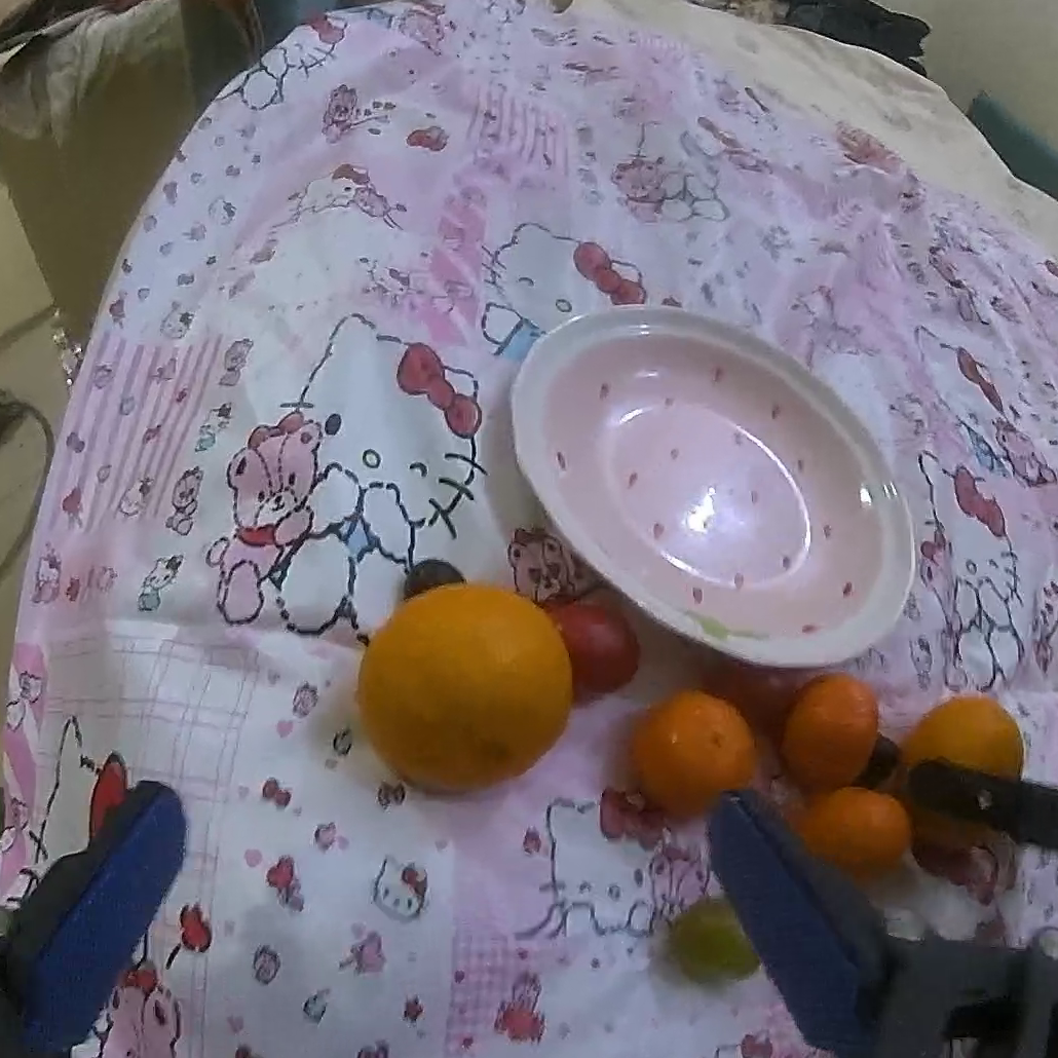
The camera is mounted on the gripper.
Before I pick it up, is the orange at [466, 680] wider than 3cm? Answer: yes
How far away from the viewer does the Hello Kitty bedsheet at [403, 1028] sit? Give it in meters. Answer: about 0.152m
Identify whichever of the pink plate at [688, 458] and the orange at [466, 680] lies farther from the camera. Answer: the pink plate
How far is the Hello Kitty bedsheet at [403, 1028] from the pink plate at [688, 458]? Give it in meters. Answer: about 0.259m
